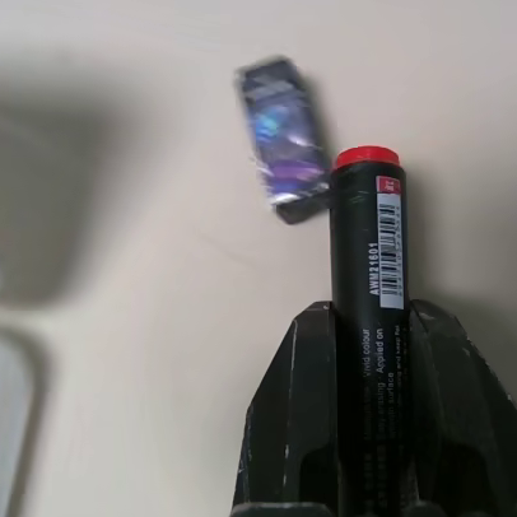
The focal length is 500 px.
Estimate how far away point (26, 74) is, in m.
0.157
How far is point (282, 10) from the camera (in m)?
0.152
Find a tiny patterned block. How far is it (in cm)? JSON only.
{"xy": [280, 145], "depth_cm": 13.5}
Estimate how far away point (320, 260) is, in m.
0.139
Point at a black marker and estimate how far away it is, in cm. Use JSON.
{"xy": [371, 278], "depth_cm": 11.5}
